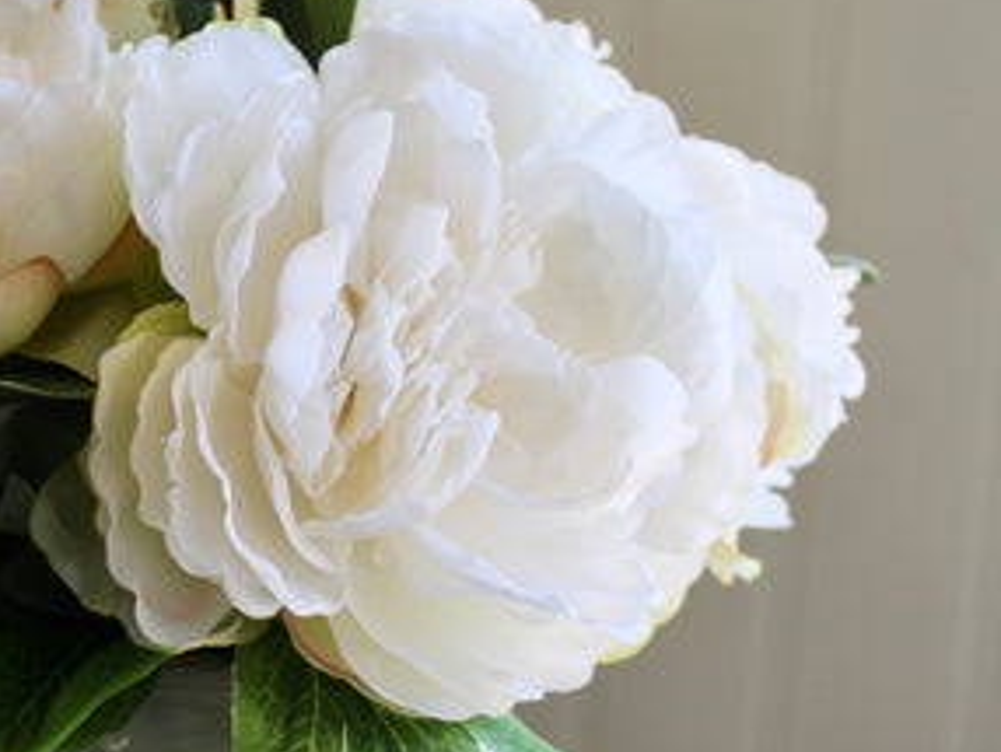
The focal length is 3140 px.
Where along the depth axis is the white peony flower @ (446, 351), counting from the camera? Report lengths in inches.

24.9 inches.

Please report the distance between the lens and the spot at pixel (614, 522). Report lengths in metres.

Maybe 0.642 metres.

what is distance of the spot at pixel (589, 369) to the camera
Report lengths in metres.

It's about 0.632 metres away.

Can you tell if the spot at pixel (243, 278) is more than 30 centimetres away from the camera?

Yes.

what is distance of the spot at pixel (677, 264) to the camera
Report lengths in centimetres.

That's 63.9 centimetres.

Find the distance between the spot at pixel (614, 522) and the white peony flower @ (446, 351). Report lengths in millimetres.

Estimated: 50 millimetres.

